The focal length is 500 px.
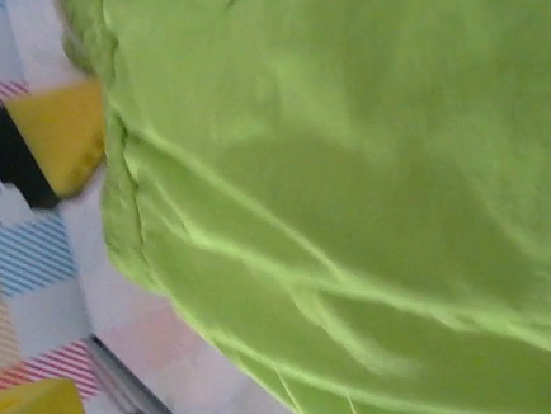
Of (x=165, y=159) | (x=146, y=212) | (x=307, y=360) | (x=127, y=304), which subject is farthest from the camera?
(x=127, y=304)

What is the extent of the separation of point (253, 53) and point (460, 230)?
72mm

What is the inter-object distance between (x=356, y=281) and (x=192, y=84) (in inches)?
3.11

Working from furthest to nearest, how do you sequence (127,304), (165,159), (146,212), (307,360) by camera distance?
(127,304) > (146,212) > (165,159) > (307,360)

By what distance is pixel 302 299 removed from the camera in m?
0.137

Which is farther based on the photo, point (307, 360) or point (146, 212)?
point (146, 212)

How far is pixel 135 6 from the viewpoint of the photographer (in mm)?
173

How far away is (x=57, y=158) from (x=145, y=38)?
0.397ft

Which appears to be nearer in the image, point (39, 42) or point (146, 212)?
point (146, 212)

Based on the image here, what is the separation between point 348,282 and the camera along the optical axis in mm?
120

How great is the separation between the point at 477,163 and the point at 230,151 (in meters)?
0.070

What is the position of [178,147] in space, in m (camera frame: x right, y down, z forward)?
(-0.030, -0.018, 0.159)

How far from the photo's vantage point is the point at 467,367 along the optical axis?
110 millimetres

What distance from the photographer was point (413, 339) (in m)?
0.116

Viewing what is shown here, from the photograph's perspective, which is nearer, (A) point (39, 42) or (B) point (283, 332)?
(B) point (283, 332)

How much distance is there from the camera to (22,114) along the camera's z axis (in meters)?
0.269

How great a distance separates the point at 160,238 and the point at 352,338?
0.092m

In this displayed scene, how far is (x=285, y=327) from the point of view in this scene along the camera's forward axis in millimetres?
147

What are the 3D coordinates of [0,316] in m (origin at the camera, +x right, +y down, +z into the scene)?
(-0.343, 0.138, 0.652)

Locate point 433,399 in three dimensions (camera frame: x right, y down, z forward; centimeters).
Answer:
(3.8, 4.6, 11.6)

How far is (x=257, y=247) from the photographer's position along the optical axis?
0.139 m

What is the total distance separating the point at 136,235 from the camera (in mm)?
206

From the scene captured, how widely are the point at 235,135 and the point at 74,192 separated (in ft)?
0.540
